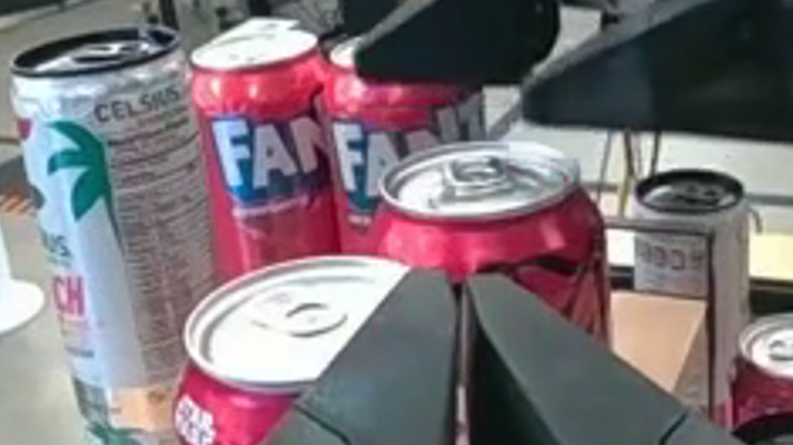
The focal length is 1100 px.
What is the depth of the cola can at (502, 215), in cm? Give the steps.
Real size ≈ 6.2 cm
Opposite edges: (390, 172), (604, 255)
Size in pixels = √((604 - 390)² + (255 - 172)²) = 230 px
Depth = focal length × real size / size in pixels = 1100 × 6.2 / 230 = 29.7 cm
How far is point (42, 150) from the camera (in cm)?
33.7
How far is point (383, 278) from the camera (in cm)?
24.1
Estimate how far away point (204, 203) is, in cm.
36.0
